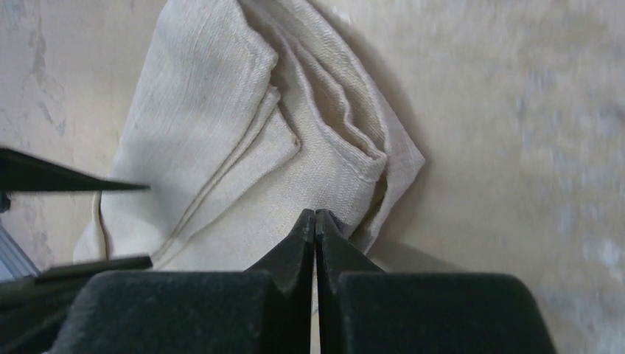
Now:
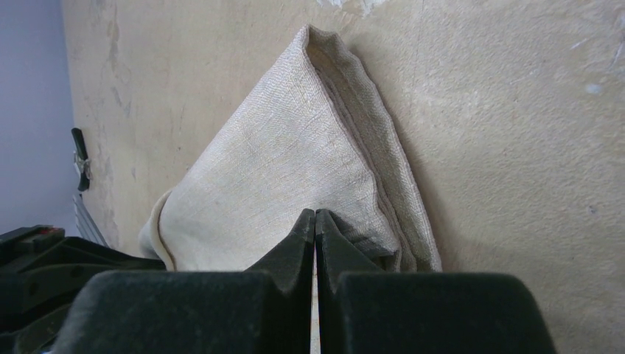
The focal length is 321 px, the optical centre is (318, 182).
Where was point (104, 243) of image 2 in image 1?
[34, 268]
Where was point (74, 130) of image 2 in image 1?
out of view
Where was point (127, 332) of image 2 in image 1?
on the gripper
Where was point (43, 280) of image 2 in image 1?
out of view
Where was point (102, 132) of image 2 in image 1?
[28, 149]
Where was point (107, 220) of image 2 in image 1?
[38, 244]
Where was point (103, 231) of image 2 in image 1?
[32, 255]
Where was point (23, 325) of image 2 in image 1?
out of view
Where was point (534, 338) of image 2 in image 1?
on the gripper
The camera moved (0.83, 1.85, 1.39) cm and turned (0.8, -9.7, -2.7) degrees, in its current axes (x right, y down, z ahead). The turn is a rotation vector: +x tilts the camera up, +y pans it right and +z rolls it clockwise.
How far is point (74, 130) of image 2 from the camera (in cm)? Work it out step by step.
Match in image 1: out of view, so can't triangulate
Estimated depth ≈ 54.0 cm
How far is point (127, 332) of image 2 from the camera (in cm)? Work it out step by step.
Match in image 1: it moves with the camera, so can't triangulate
Estimated depth ≈ 3.1 cm
